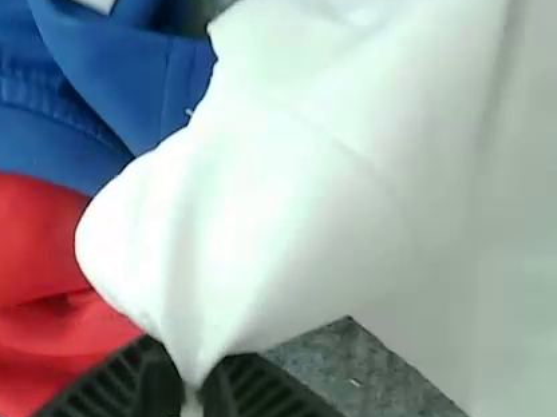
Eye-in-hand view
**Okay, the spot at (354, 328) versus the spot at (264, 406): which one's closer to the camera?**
the spot at (264, 406)

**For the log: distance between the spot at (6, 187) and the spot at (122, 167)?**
32 millimetres

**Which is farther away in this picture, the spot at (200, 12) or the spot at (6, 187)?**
the spot at (200, 12)

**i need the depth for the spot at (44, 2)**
154 millimetres

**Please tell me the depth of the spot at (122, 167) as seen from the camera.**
170 millimetres

